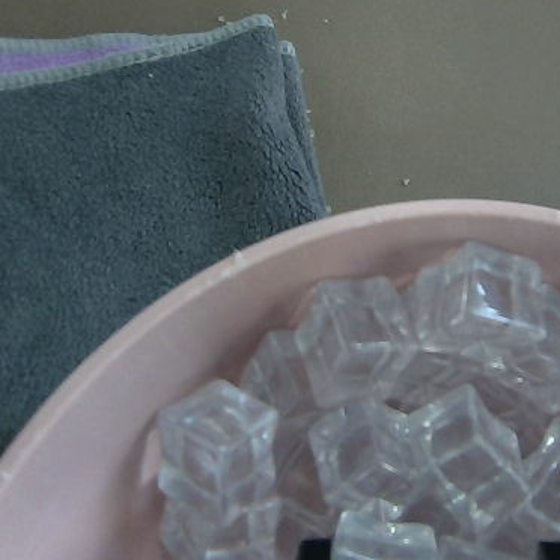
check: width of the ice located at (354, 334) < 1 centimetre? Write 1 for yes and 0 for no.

0

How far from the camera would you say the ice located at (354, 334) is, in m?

0.156 metres.

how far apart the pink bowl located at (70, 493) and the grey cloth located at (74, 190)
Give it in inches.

4.2 inches.

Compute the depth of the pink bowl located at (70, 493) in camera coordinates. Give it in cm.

14.0 centimetres.

